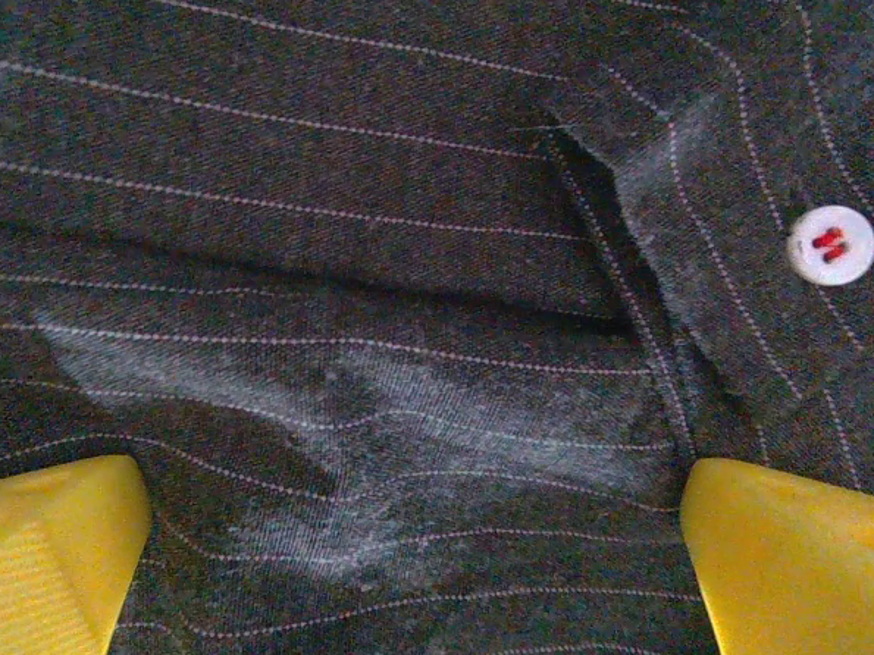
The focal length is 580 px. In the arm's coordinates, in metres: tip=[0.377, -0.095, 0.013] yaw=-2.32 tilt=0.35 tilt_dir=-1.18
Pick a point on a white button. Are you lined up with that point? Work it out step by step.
White button: pixel (830, 244)
Spot straight below the gripper: (412, 487)
Gap right in the image ≈ 0.063 m
Gap up in the image ≈ 0.041 m
Image right, in the arm's axes = (cos(yaw), sin(yaw)) = (cos(-2.32), sin(-2.32)) = (-0.681, -0.732)
Image up, in the arm's axes = (-sin(yaw), cos(yaw)) = (0.732, -0.681)
Move = gap right × image right + gap up × image up = 0.063 × (-0.681, -0.732) + 0.041 × (0.732, -0.681) = (-0.013, -0.074) m
Goal = tip + move = (0.377, -0.095) + (-0.013, -0.074) = (0.364, -0.169) m
Length of the move = √((-0.013)² + (-0.074)²) = 0.075 m
Lined up (within 0.02 m)? 0.075 ≥ 0.02, so no
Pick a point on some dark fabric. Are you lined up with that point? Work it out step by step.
Dark fabric: pixel (394, 248)
Spot straight below the gripper: (412, 487)
Gap right in the image ≈ -0.002 m
Gap up in the image ≈ 0.039 m
Image right, in the arm's axes = (cos(yaw), sin(yaw)) = (cos(-2.32), sin(-2.32)) = (-0.681, -0.732)
Image up, in the arm's axes = (-sin(yaw), cos(yaw)) = (0.732, -0.681)
Move = gap right × image right + gap up × image up = -0.002 × (-0.681, -0.732) + 0.039 × (0.732, -0.681) = (0.030, -0.025) m
Goal = tip + move = (0.377, -0.095) + (0.030, -0.025) = (0.407, -0.120) m
Length of the move = √(0.030² + (-0.025)²) = 0.039 m
Lined up (within 0.02 m)? 0.039 ≥ 0.02, so no
